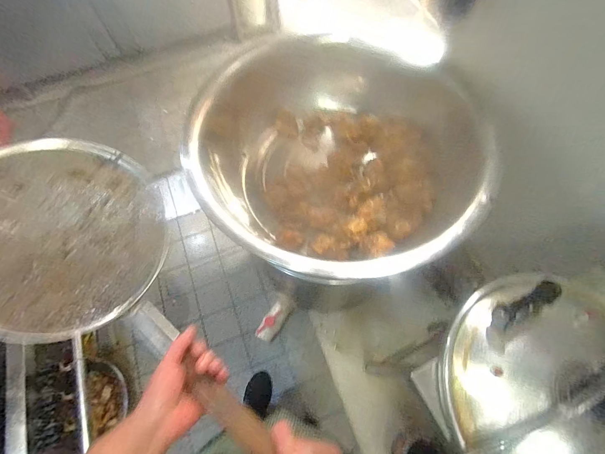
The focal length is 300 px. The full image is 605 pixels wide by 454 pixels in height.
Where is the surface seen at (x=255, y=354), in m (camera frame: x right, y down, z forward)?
(-0.204, 0.553, 1.307)

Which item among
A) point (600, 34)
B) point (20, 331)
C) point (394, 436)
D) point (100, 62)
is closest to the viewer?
point (20, 331)

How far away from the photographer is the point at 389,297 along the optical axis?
1.28 m

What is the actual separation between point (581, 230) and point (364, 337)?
0.83 m

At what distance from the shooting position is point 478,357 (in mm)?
520

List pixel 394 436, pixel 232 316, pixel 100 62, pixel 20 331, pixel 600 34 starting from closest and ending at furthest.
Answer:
1. pixel 20 331
2. pixel 600 34
3. pixel 394 436
4. pixel 232 316
5. pixel 100 62

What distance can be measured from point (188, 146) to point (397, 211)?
0.57 metres

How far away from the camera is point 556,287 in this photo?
1.716 ft

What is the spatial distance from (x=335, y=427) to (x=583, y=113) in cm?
131.5

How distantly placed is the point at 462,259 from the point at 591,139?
0.50m

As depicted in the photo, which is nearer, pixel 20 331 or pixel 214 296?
pixel 20 331

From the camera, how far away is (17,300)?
1.412ft

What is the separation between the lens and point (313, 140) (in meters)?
1.00

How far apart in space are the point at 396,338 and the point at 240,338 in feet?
2.21

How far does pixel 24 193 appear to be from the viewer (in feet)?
1.56

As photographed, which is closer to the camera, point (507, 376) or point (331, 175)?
point (507, 376)

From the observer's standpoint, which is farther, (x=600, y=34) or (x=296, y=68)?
(x=296, y=68)

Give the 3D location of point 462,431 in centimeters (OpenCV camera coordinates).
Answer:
(25.7, 32.8, 48.4)

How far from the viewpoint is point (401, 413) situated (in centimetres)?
116.6

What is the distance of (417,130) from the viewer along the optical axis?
0.93 metres

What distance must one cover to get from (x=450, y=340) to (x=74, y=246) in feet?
2.19

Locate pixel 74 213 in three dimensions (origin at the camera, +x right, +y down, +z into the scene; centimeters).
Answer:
(-38.7, -2.2, 51.4)

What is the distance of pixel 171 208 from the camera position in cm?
165.8
